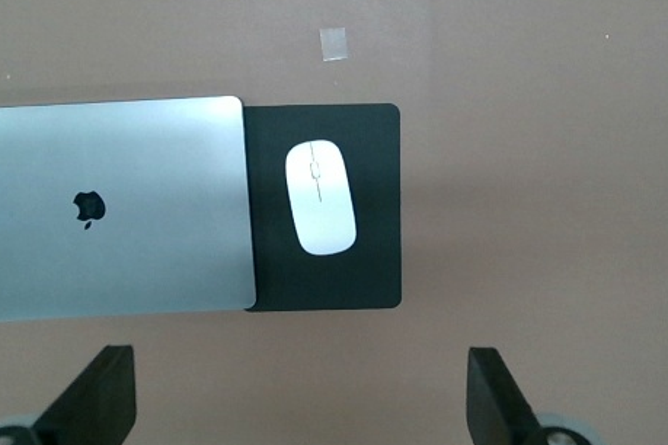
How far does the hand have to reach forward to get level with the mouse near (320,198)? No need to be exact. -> 15 inches
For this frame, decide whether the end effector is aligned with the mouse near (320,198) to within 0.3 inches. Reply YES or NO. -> NO
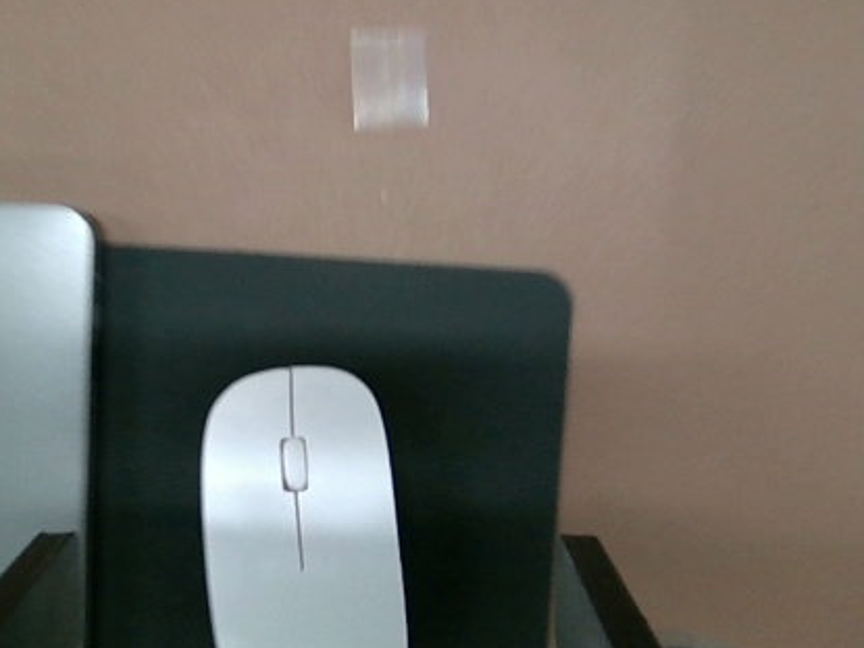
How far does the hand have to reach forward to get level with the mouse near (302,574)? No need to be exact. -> 3 inches
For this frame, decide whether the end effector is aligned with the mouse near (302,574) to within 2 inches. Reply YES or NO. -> YES
